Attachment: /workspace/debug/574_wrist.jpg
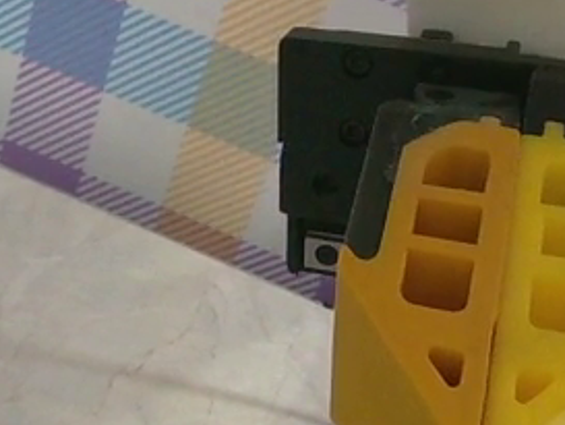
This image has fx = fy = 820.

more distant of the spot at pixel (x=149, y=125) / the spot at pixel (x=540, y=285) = spot at pixel (x=149, y=125)
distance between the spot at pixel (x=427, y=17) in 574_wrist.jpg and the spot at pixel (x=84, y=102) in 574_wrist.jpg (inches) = 26.7
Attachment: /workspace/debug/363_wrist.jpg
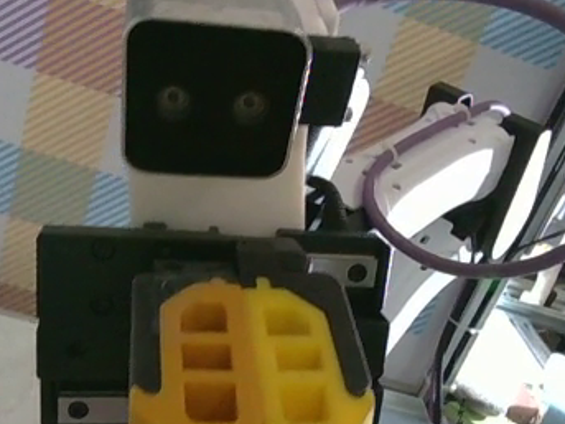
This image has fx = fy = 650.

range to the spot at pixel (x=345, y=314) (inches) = 6.0
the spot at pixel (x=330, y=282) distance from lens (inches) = 6.3
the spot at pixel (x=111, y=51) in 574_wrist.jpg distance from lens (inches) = 30.8
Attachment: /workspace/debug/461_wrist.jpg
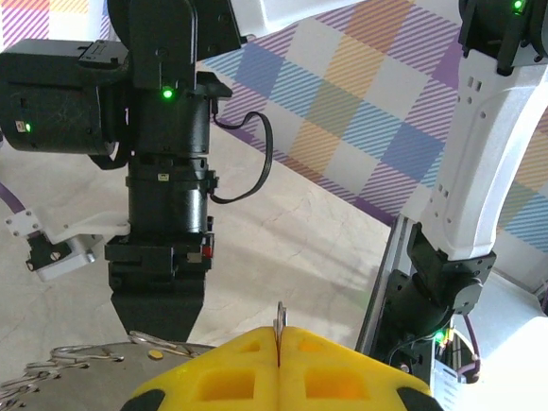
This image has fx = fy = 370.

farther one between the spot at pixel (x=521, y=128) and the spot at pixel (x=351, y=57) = spot at pixel (x=351, y=57)
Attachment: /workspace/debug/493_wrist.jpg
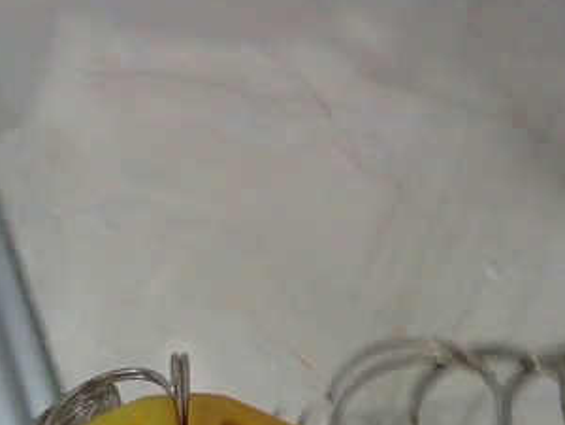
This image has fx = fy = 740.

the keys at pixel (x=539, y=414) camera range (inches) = 9.2
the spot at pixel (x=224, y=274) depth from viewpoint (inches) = 11.3
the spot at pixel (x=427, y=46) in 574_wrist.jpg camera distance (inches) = 6.4
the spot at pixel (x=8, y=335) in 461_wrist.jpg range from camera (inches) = 11.4
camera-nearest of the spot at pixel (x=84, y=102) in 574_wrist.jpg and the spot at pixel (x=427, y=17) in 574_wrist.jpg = spot at pixel (x=427, y=17) in 574_wrist.jpg
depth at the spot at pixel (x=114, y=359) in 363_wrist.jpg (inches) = 6.9
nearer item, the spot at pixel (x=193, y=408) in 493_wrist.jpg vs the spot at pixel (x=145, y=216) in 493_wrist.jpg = spot at pixel (x=193, y=408) in 493_wrist.jpg
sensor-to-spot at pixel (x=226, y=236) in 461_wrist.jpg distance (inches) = 19.3
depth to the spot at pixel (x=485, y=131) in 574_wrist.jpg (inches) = 5.5
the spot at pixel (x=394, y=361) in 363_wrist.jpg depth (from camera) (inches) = 32.8
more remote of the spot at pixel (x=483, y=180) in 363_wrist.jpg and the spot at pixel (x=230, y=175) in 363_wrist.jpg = spot at pixel (x=483, y=180) in 363_wrist.jpg
